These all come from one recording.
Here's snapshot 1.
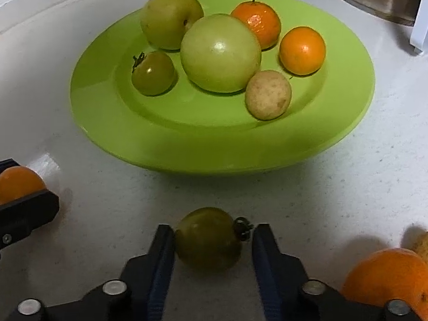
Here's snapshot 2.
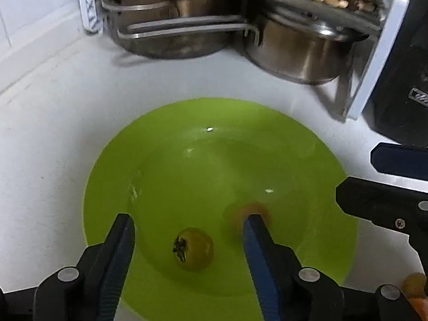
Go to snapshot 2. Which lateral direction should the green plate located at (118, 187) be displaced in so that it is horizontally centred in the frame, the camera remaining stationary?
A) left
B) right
B
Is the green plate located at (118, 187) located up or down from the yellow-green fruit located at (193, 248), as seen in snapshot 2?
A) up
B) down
A
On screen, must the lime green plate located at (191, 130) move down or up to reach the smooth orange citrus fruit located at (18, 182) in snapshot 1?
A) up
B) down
B
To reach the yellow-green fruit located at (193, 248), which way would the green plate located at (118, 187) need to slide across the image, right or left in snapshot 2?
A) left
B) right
B
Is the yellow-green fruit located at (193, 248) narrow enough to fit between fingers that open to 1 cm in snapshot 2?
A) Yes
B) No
B
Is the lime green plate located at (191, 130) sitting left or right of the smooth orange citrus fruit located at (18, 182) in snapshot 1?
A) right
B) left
A
